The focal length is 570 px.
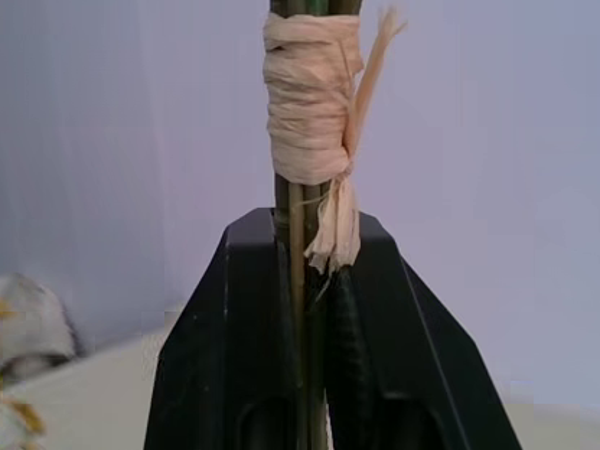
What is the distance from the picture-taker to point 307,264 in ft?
0.246

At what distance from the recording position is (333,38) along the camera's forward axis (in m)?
0.069

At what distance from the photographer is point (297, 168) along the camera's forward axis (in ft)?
0.243

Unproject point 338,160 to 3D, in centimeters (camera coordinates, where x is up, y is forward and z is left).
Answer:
(0.8, 7.3, -0.5)

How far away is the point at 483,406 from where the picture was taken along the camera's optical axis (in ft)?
0.208

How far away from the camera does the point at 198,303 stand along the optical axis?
68mm

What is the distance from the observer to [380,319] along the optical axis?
0.218 ft

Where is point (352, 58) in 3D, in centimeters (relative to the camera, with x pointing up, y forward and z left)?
(2.1, 7.1, -0.7)

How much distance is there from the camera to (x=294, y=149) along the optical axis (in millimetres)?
73

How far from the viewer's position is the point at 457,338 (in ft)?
0.219

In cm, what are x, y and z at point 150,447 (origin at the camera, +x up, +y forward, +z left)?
(-2.3, 5.8, 1.5)

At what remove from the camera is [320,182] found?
7.4 centimetres
